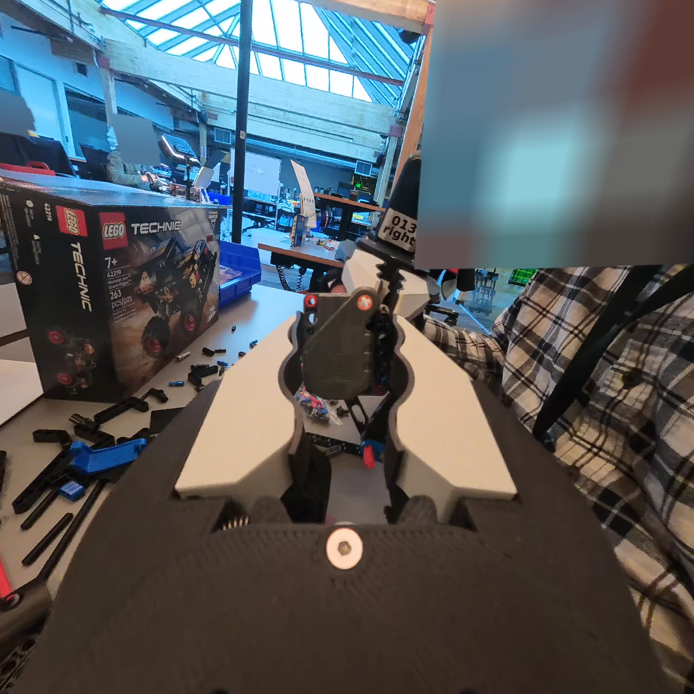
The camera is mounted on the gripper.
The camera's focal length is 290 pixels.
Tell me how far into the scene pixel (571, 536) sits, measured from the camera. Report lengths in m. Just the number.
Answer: 0.054
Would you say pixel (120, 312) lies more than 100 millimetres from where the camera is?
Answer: Yes.
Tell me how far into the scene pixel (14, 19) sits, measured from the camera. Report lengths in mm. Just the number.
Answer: 4795
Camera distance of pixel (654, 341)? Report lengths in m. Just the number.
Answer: 0.205
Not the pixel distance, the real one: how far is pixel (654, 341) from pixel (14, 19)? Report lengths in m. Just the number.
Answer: 9.088
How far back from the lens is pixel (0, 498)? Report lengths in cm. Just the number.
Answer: 20.1
